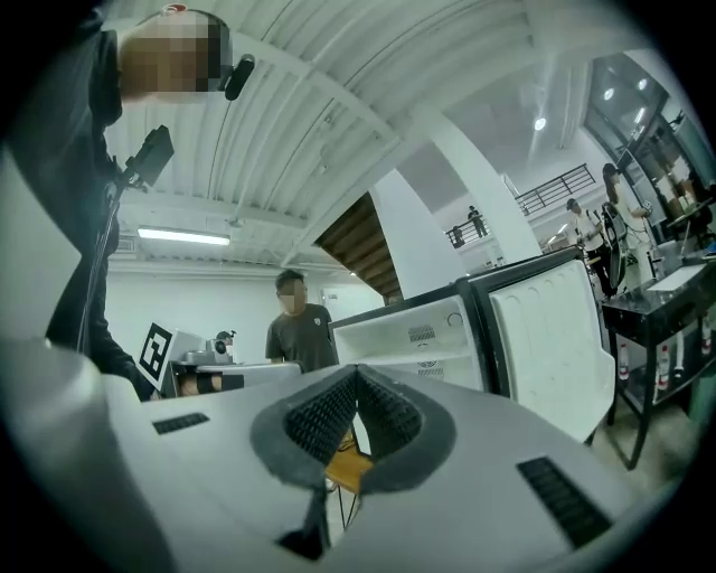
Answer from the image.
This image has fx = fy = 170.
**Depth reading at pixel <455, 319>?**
About 18.5 inches

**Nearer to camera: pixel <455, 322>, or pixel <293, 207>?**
Pixel <455, 322>

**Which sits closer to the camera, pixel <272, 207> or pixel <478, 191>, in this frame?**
Pixel <478, 191>

